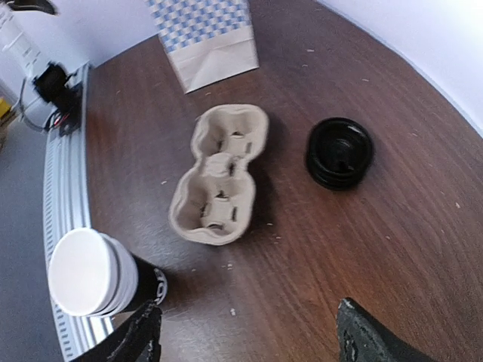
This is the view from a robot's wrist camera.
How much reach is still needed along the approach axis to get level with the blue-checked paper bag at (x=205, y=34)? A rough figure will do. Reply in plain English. Still 38 cm.
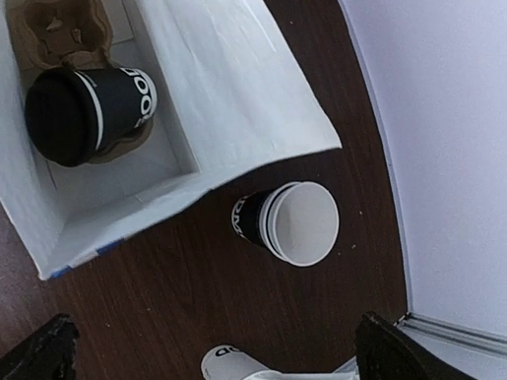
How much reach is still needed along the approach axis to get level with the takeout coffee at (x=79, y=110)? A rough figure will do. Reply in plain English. Still 18 cm.
